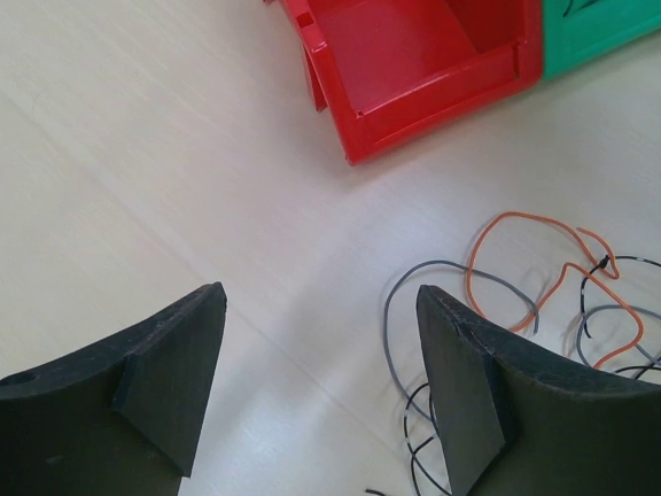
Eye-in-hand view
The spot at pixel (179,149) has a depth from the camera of 0.284 m.
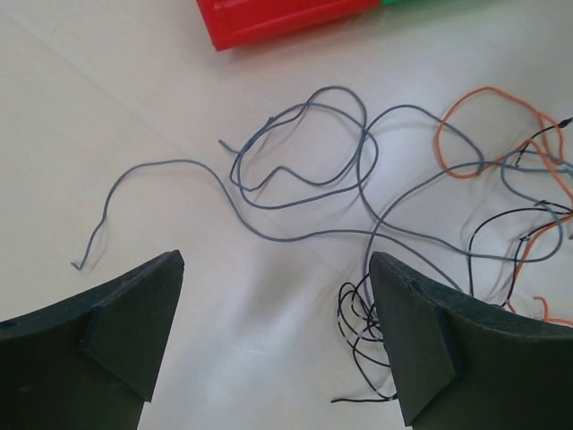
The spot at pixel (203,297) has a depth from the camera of 0.253 m.
